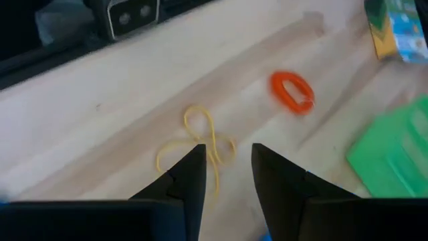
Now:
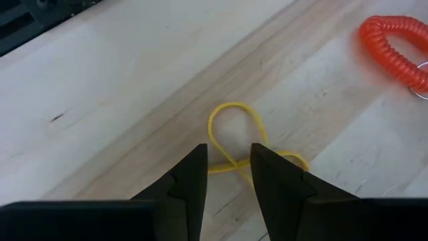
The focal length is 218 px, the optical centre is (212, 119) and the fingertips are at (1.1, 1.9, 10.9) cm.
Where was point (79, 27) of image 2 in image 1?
[113, 52]
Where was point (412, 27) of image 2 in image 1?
[296, 79]
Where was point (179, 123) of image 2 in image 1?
[167, 116]
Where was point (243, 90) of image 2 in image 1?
[206, 101]
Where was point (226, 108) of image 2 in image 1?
[194, 110]
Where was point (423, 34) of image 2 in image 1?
[301, 83]
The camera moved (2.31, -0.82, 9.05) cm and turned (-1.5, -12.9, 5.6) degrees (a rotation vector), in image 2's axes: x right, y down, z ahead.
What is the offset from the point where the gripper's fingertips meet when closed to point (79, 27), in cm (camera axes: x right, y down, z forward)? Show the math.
In image 1: (113, 52)
Lens distortion: small
Without the rotation = (113, 52) rotated by (1.5, 12.9, -5.6) degrees = (161, 58)
Disparity in x = 161 - 79 = 82 px
Pixels from centre = 161 - 212 = -51 px
Depth = (focal length * move right - pixels from centre * move ahead) / disparity = (218 * 2.31 - (-51) * 9.05) / 82 = (503.58 - (-461.55)) / 82 = 965.13 / 82 = 11.8 cm
Right of the camera ≈ -7.3 cm
Down from the camera ≈ -5.1 cm
From the fingertips = (right, down, depth) - fingertips = (-7.3, -5.1, 11.8) - (1.1, 1.9, 10.9) = (-8.4, -7.0, 0.9) cm
If I closed now, would that point be between the fingertips? no
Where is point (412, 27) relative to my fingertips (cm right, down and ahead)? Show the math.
In image 1: (296, 79)
Lens distortion: small
Without the rotation = (296, 79) rotated by (1.5, 12.9, -5.6) degrees = (354, 56)
Disparity in x = 354 - 412 = -58 px
Pixels from centre = 354 - 212 = 142 px
Depth = (focal length * move right - pixels from centre * move ahead) / disparity = (218 * 2.31 - 142 * 9.05) / (-58) = (503.58 - 1285.1) / (-58) = -781.52 / (-58) = 13.5 cm
Right of the camera ≈ 12.6 cm
Down from the camera ≈ -5.8 cm
From the fingertips = (right, down, depth) - fingertips = (12.6, -5.8, 13.5) - (1.1, 1.9, 10.9) = (11.5, -7.7, 2.6) cm
If I closed now, would that point be between the fingertips? no
